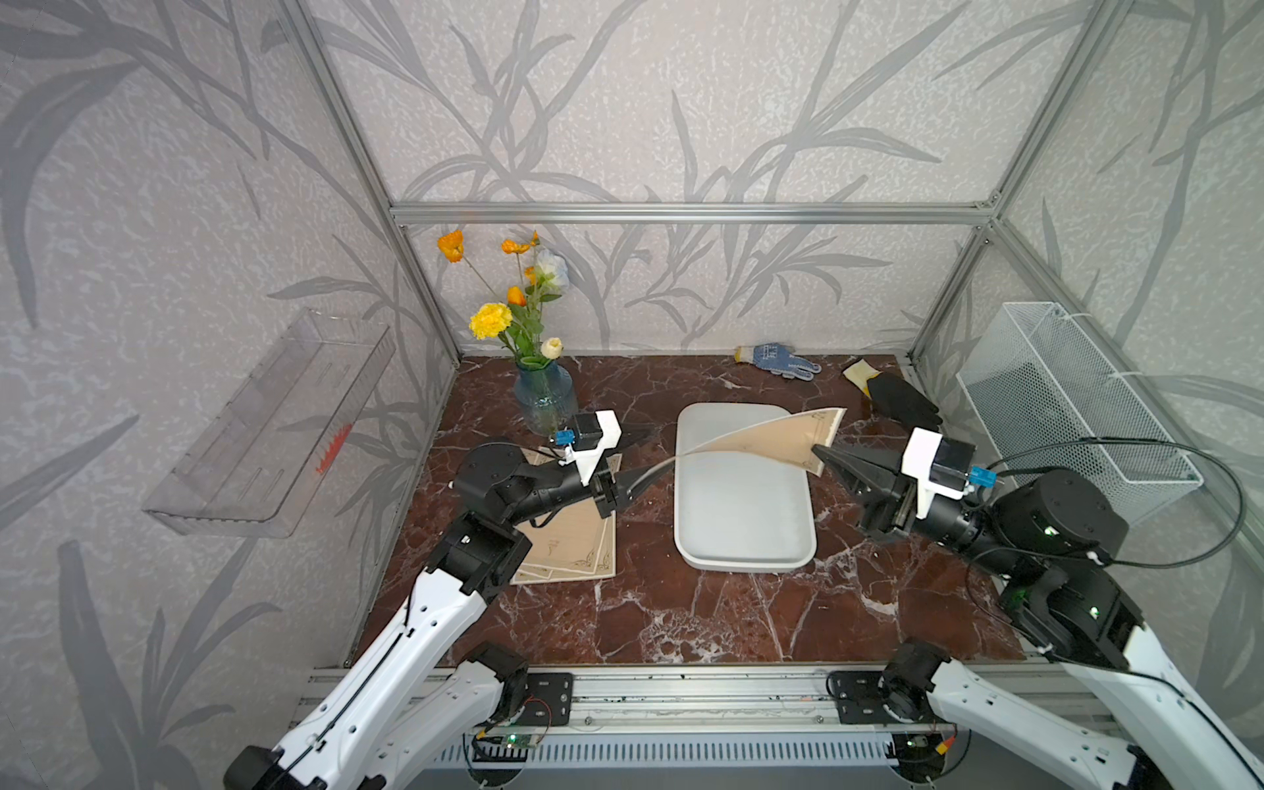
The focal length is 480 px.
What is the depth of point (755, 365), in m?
1.204
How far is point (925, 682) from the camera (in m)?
0.634
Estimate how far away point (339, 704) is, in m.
0.413
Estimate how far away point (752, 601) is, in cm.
85.3
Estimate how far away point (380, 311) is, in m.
0.974
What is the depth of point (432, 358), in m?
1.186
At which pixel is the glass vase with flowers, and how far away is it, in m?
(546, 399), 0.994 m
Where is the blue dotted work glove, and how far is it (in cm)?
(776, 358), 120.6 cm
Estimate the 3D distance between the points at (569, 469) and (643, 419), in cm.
56.9
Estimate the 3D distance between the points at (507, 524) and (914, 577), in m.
0.746
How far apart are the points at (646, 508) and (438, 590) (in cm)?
52.1
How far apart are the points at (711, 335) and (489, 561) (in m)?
0.863
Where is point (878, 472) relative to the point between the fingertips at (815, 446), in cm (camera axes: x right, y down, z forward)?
4.6, 2.0, -3.9
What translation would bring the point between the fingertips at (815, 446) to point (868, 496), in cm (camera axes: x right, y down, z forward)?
4.8, 4.8, -1.3
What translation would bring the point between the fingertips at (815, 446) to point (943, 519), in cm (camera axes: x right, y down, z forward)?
10.0, 6.1, -4.9
